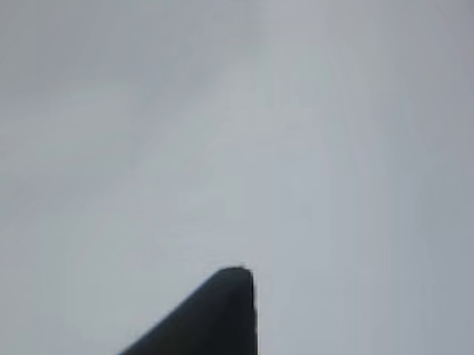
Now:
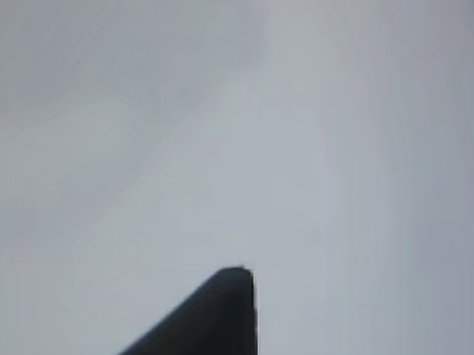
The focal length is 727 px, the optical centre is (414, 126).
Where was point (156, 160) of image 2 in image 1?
[152, 139]
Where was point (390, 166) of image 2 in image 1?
[388, 146]
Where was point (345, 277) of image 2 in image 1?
[344, 257]
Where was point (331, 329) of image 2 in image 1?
[329, 308]
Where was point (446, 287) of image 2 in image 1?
[445, 267]
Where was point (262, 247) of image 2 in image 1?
[260, 227]
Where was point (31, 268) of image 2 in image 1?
[28, 247]
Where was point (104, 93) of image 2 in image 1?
[99, 72]
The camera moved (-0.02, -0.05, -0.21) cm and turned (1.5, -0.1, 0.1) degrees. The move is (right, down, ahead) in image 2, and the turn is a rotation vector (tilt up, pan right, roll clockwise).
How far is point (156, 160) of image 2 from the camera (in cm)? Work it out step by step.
Same point in image 1: (152, 139)
Lens distortion: small
Corrected for the turn = (152, 139) rotated by (-1.5, 0.1, -0.1) degrees = (153, 158)
Disparity in x = 153 - 156 = -3 px, too small to triangulate
Depth by eye ≈ 27.6 cm
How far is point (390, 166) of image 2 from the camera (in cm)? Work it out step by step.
Same point in image 1: (388, 146)
Lens distortion: small
Corrected for the turn = (388, 146) rotated by (-1.5, 0.1, -0.1) degrees = (389, 165)
Disparity in x = 389 - 390 = -1 px, too small to triangulate
Depth by eye ≈ 27.9 cm
